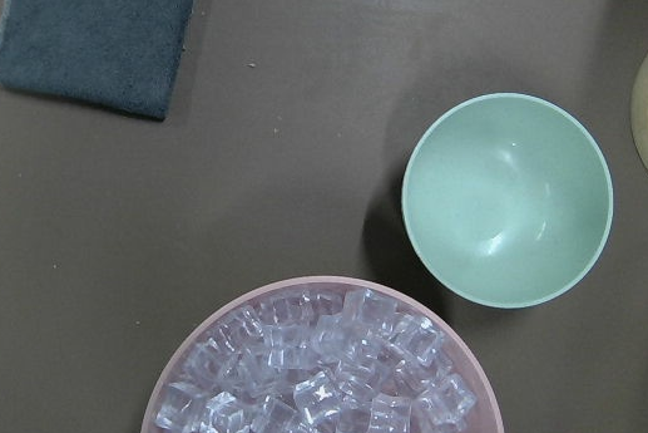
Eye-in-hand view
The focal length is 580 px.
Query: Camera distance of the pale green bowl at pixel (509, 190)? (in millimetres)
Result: 408 millimeters
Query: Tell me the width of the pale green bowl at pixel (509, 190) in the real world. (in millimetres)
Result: 132 millimeters
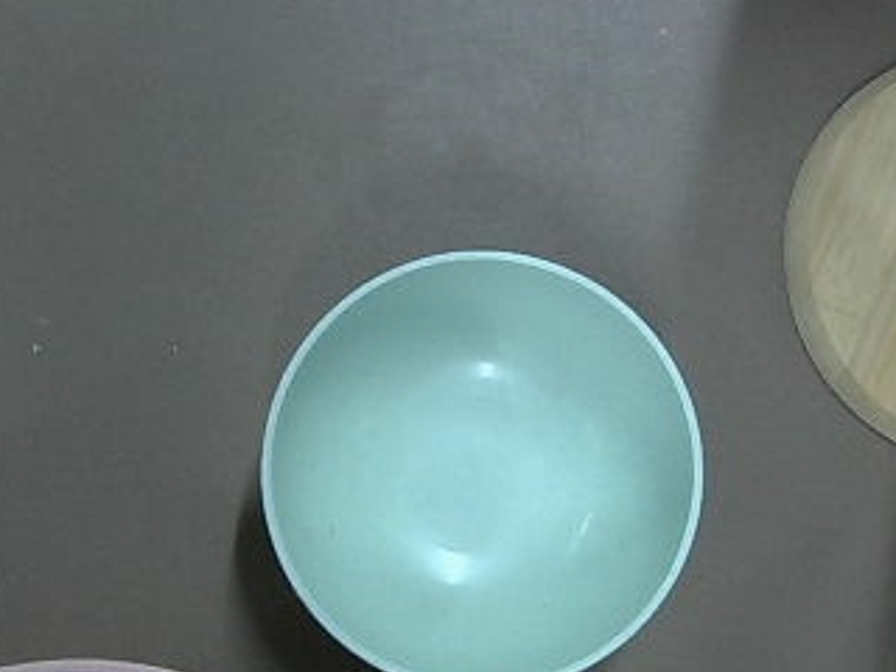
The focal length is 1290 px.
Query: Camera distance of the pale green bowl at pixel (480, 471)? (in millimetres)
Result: 439 millimeters
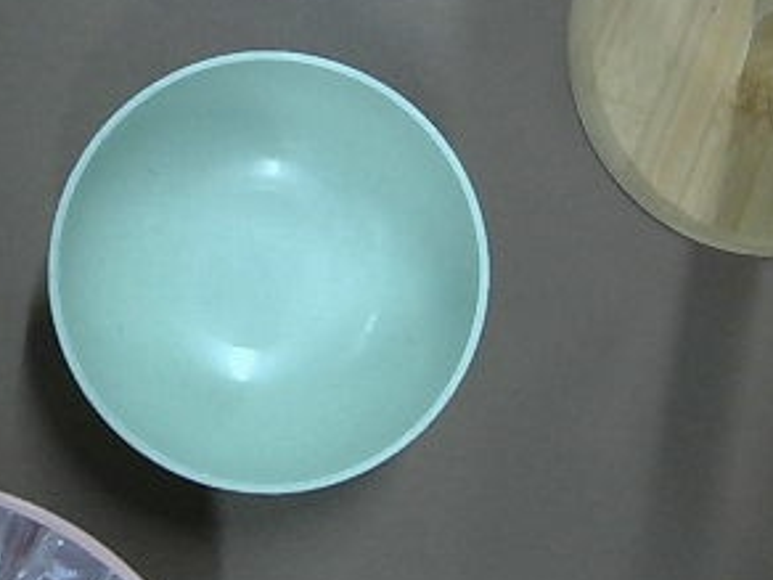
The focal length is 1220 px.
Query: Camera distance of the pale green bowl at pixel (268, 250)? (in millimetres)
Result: 418 millimeters
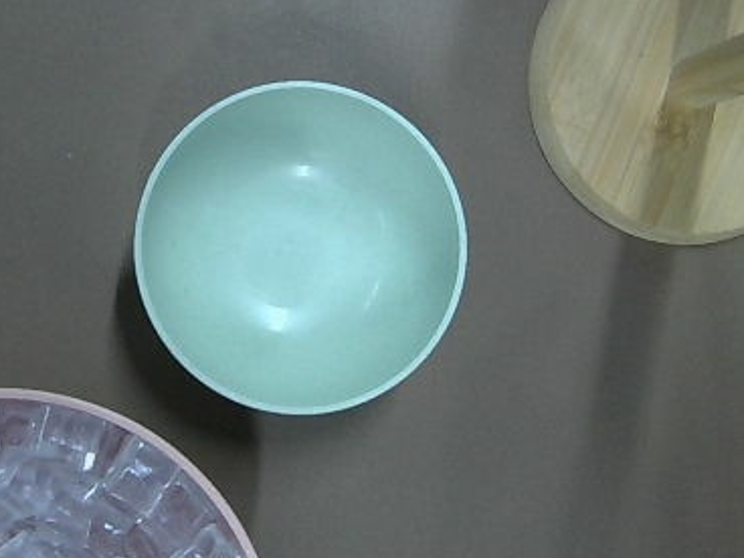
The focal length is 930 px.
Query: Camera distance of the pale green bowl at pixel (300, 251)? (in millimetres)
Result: 423 millimeters
